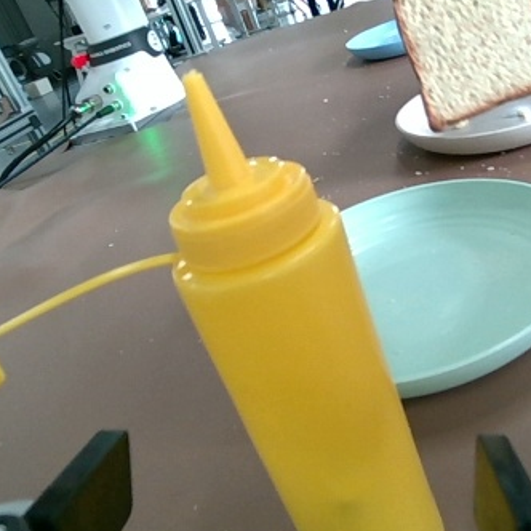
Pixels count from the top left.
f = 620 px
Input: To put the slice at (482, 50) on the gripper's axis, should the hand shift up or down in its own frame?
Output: up
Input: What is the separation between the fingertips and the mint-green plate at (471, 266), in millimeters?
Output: approx. 221 mm
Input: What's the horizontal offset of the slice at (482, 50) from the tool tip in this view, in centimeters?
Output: right: 12.4 cm
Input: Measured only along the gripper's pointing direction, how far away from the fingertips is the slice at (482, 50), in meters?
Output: approx. 0.366 m
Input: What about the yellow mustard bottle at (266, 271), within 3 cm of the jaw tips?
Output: no
